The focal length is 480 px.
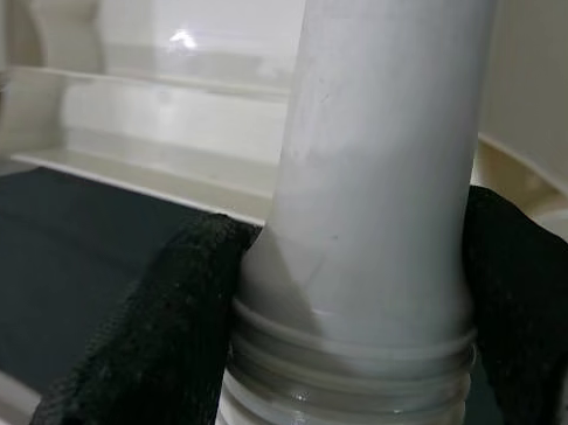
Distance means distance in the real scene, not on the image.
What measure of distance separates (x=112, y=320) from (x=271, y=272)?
1.05 inches

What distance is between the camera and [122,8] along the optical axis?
231mm

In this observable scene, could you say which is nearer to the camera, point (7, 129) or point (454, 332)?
point (454, 332)

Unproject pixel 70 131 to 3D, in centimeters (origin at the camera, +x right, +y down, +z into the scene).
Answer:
(-11.1, -4.3, 25.5)

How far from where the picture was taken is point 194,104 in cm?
22.9

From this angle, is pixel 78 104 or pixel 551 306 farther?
pixel 78 104

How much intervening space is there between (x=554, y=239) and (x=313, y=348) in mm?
41

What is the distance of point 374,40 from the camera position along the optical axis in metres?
0.076

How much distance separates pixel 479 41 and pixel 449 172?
2.4cm

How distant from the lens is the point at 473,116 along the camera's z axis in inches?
3.18

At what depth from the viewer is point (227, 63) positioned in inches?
8.52

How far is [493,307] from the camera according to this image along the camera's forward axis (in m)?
0.073

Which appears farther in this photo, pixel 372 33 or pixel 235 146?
pixel 235 146

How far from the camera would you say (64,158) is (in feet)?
0.839

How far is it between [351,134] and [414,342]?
35 mm

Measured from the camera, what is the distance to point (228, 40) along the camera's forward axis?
0.213m

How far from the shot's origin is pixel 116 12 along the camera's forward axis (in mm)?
233

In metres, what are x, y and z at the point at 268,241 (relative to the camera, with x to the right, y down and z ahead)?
(-0.003, 0.005, 0.085)

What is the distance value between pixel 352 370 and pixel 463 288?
0.077ft

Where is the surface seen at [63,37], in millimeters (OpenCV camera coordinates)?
(-105, -83, 229)
